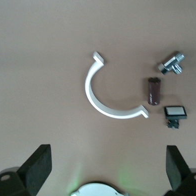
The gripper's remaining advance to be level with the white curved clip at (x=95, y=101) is 31.4 centimeters.
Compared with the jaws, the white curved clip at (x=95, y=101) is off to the left.
